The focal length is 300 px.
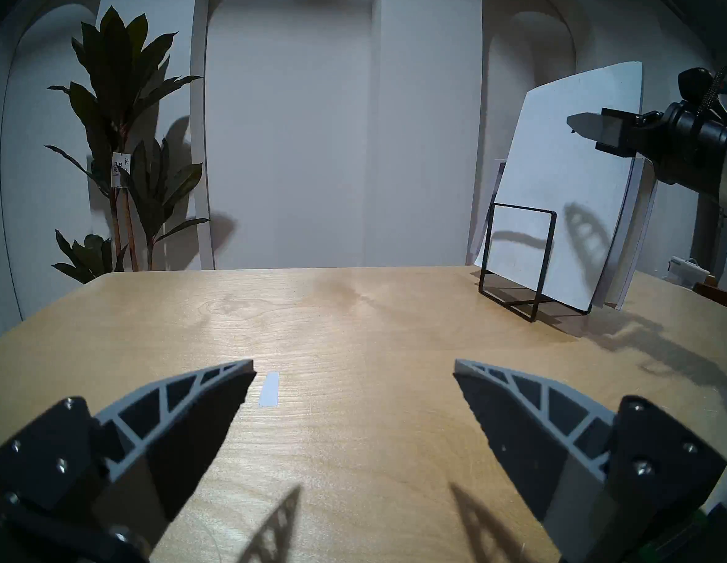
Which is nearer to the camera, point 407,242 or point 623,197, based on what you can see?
point 623,197

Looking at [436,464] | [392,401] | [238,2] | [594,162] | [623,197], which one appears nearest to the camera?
[436,464]

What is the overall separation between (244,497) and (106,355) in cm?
22.5

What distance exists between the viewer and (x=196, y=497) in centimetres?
14.1

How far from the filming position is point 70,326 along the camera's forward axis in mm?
303

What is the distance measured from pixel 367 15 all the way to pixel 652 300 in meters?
1.64

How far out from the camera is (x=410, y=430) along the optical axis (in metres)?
0.20

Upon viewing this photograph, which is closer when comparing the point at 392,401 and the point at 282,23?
the point at 392,401

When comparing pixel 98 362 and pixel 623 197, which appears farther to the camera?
pixel 623 197

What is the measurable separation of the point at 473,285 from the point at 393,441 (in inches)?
14.56

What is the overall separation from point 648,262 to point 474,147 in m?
1.64

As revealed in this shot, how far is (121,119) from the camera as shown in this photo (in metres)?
0.89

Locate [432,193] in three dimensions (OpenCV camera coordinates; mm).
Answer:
(328, -418, 1411)

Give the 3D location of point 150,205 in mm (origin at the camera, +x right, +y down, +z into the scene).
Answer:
(-770, -274, 993)

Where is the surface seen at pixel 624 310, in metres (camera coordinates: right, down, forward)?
(0.405, 0.046, 0.412)

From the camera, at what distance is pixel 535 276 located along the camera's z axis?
38.6cm

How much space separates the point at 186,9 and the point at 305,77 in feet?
1.98

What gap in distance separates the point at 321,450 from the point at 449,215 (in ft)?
4.66

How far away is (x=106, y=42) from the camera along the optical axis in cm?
68.7

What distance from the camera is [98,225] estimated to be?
1.17 metres

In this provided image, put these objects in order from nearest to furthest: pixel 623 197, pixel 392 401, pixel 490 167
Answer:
pixel 392 401, pixel 623 197, pixel 490 167

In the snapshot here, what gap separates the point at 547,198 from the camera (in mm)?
393

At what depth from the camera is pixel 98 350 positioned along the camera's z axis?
265 millimetres
